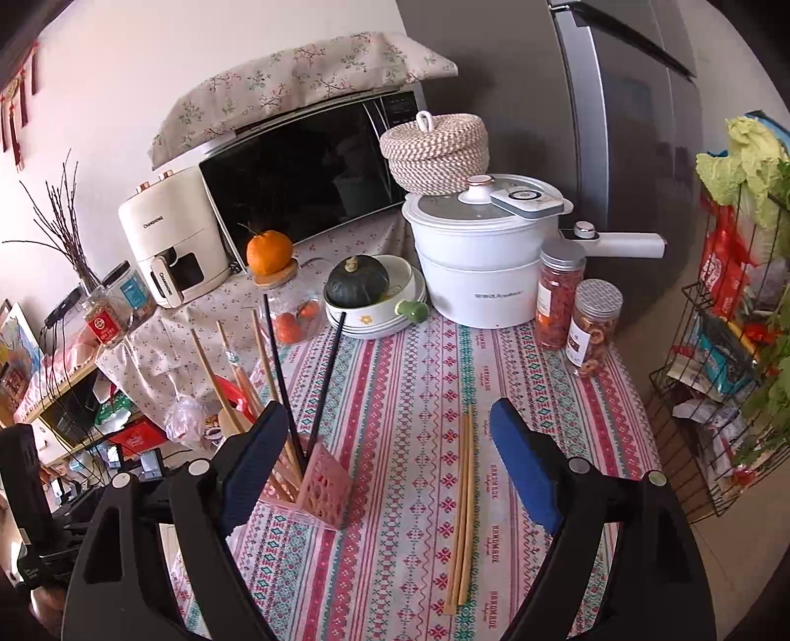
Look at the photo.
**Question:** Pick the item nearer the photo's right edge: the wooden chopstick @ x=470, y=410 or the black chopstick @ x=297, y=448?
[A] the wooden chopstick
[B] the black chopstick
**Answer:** A

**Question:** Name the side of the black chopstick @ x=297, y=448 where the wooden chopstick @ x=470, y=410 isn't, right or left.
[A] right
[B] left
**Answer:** B

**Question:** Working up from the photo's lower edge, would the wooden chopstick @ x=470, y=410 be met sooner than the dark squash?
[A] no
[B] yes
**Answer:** B

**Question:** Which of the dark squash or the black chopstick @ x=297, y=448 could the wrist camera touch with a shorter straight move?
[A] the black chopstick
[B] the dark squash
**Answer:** A

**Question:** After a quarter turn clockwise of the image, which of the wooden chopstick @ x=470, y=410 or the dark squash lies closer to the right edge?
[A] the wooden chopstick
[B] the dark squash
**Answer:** B

